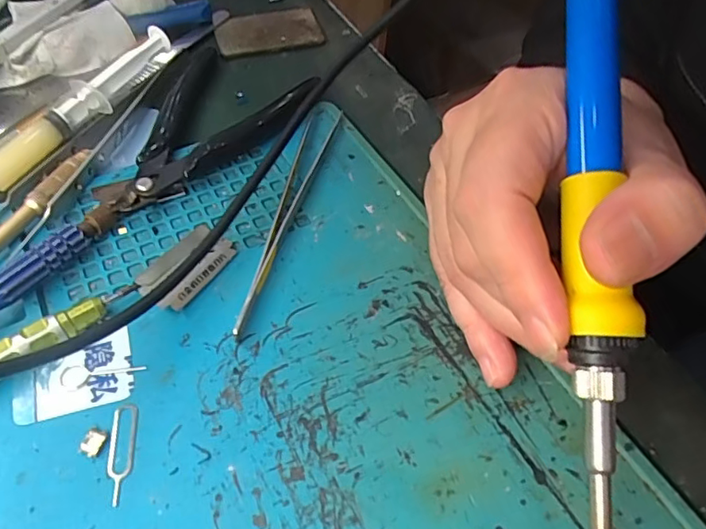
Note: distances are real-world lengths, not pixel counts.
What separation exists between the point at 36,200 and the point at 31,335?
65mm

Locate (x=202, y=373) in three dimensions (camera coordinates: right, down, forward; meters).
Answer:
(-0.054, 0.039, 0.190)

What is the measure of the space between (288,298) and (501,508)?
10.2cm

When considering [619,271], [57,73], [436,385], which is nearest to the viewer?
[619,271]

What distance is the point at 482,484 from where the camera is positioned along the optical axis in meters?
0.18

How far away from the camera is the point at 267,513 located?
0.17 m

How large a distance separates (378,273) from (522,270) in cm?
7.7

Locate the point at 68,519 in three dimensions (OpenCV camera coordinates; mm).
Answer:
(-87, 78, 158)

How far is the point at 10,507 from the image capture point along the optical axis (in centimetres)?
15.8

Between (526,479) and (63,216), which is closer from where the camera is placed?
(526,479)

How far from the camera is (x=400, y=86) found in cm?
29.2

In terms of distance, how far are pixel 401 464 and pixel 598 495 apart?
0.184ft

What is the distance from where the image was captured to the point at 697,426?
19.6 cm

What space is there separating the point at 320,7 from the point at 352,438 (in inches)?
10.70

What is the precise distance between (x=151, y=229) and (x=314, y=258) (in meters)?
0.07

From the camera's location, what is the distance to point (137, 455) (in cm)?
17.1

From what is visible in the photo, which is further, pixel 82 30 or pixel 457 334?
pixel 82 30

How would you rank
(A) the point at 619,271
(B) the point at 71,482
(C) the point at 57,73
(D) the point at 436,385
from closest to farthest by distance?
(A) the point at 619,271
(B) the point at 71,482
(D) the point at 436,385
(C) the point at 57,73

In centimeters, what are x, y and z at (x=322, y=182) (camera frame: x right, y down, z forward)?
(-1.4, -3.7, 24.8)

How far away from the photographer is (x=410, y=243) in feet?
0.76

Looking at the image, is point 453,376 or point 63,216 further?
point 63,216

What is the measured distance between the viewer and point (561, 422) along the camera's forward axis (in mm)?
190

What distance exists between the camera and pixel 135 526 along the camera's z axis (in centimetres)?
15.8
